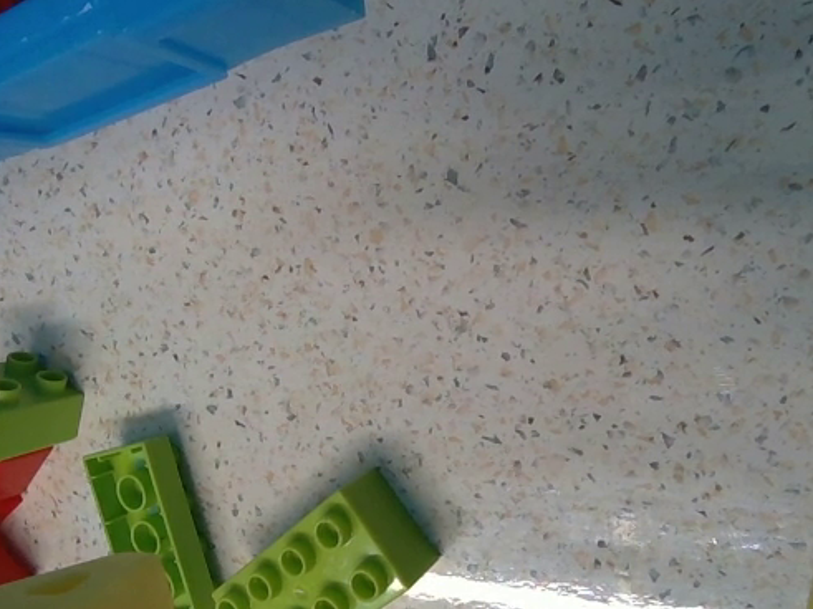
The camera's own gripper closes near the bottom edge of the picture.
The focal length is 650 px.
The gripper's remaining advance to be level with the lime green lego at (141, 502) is 101 millimeters.
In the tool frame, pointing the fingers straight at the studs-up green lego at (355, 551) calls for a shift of 34 millimeters left and 53 millimeters down.
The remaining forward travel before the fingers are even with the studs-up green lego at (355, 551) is 61 millimeters.
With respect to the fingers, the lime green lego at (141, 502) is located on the left.
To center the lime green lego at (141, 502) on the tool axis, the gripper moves 115 millimeters left and 71 millimeters down.
